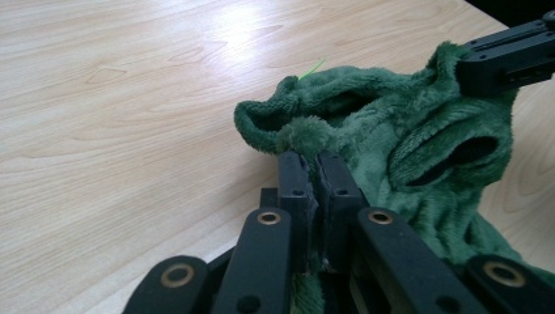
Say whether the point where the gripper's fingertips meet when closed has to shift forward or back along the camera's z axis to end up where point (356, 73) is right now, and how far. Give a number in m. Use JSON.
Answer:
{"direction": "forward", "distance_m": 0.037}

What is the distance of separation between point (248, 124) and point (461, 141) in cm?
11.0

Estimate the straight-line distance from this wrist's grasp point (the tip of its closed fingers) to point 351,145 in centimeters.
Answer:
2.5

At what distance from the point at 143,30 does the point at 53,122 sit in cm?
12.5

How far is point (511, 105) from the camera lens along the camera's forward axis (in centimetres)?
15.5

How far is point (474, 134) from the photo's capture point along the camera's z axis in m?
0.15

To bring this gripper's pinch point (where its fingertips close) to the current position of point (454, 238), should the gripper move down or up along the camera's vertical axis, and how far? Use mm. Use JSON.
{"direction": "down", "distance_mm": 40}

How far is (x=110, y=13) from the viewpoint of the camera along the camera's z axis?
281 mm

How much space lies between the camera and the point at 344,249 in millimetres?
80

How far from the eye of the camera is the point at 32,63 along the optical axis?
231mm

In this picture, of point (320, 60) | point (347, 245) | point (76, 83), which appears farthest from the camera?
point (320, 60)

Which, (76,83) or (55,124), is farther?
(76,83)

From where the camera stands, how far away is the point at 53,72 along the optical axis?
9.02 inches

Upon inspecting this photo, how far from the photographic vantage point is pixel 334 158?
0.316 ft

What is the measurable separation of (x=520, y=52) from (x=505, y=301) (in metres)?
0.14

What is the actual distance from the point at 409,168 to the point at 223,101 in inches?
6.15

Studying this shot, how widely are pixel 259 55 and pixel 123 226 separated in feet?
0.64

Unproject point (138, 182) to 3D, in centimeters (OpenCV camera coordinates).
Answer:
(-9.4, 1.7, 19.0)

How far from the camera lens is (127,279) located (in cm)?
15.8

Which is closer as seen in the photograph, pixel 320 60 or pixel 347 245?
pixel 347 245

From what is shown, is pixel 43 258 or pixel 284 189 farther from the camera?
pixel 43 258

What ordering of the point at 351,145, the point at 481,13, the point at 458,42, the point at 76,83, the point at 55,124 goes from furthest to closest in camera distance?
the point at 481,13 > the point at 458,42 > the point at 76,83 > the point at 55,124 > the point at 351,145

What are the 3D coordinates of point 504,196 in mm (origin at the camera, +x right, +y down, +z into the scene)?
(187, 33, 232)

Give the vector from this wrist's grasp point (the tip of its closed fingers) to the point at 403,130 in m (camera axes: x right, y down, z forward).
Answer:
(0.057, -0.022, 0.036)

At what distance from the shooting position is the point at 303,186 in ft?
0.27

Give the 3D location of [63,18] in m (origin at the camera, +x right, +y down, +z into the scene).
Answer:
(-0.203, -0.131, 0.267)

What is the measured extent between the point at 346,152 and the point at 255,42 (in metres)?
0.22
